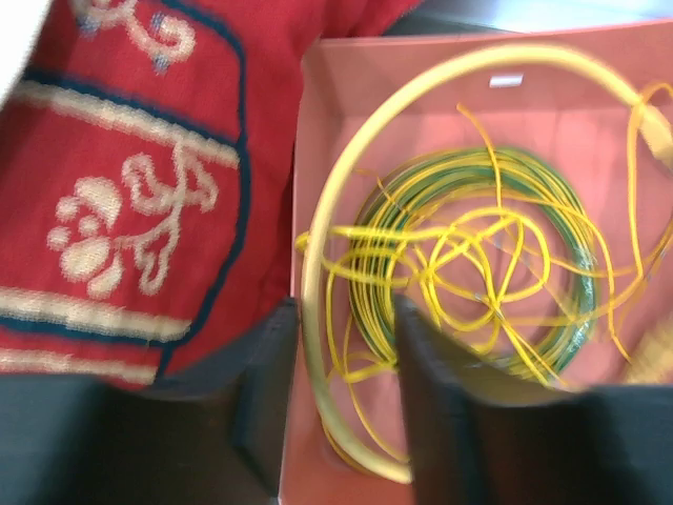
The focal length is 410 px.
Which has more distance from the camera: point (425, 24) or point (285, 331)?
point (425, 24)
How far away does point (273, 366) sit from the point where this was shot? (Unit: cm) Just the number.
11.5
How far is point (143, 128) from me, looking through this camera? (Unit: cm) Just the number.
11.3
